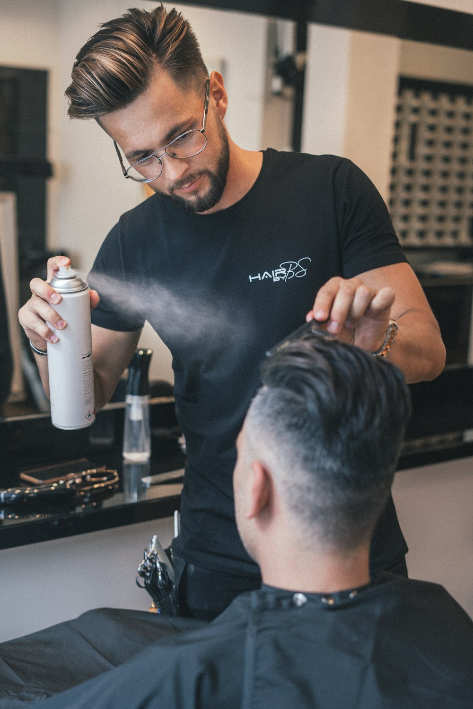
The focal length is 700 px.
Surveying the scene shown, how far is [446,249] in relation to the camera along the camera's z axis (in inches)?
205

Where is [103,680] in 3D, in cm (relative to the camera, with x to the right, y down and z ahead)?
(-19, 46, 97)

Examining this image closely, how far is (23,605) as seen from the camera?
5.79ft

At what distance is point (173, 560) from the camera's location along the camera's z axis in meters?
1.48

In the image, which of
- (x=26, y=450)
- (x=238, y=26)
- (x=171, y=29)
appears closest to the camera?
(x=171, y=29)

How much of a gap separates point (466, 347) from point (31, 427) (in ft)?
7.77

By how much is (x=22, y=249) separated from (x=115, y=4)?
993 mm

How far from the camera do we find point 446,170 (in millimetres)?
4980

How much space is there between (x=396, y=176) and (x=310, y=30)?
1507mm

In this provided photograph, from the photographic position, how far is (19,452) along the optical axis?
1988 mm

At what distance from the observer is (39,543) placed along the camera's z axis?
68.9 inches

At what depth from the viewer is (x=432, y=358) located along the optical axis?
50.5 inches

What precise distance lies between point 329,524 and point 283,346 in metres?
0.26

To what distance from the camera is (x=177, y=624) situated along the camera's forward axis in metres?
1.37

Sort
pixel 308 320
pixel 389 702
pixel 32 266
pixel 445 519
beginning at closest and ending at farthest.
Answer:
pixel 389 702 < pixel 308 320 < pixel 445 519 < pixel 32 266

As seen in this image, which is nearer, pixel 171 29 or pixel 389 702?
pixel 389 702

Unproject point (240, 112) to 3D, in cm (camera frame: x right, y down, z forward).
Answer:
(2, -121, 347)

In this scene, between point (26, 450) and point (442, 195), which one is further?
point (442, 195)

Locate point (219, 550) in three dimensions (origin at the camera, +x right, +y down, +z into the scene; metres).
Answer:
(-0.03, 0.39, 1.38)

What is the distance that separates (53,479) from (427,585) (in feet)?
3.30

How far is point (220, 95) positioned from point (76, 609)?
4.41 ft

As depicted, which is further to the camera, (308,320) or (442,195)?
(442,195)

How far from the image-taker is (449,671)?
0.96m
